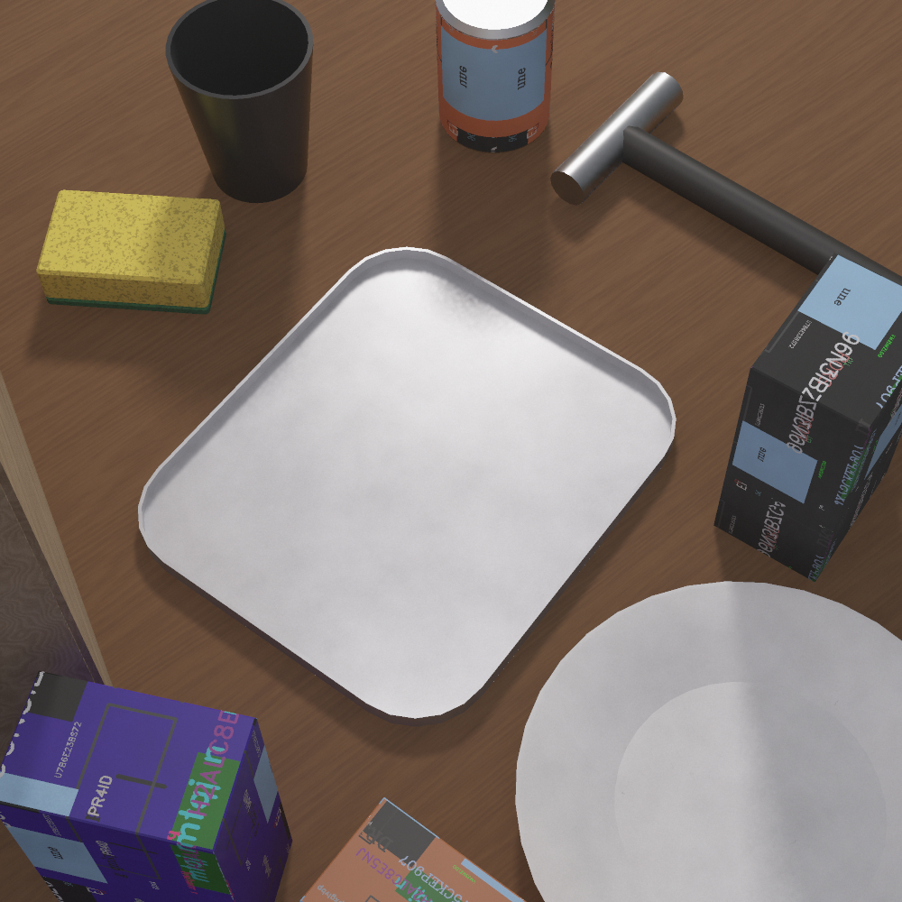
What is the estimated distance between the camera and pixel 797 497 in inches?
34.87

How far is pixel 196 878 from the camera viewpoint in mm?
739

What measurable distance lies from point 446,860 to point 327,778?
0.117 m

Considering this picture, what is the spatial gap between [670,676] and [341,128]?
447 millimetres

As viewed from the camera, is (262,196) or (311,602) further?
(262,196)

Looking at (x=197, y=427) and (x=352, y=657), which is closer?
(x=352, y=657)

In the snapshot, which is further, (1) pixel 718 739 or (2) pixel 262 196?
(2) pixel 262 196

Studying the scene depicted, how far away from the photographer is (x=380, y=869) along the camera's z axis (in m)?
0.785

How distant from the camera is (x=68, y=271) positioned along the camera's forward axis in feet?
3.358

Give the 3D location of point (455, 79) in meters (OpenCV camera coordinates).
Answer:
(0.003, -0.234, 1.063)

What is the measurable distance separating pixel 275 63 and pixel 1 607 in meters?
0.483

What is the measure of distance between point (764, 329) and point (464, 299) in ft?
0.608

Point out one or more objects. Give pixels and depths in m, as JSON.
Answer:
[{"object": "hammer", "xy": [692, 179], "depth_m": 1.066}, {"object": "tray", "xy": [408, 483], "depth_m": 0.975}]

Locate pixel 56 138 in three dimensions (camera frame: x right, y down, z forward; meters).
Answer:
(-0.264, -0.209, 1.126)

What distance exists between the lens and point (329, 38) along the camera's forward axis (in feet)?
3.840

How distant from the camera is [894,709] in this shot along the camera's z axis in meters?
0.886

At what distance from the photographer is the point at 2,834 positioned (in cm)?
87.1

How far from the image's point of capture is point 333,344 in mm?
1028
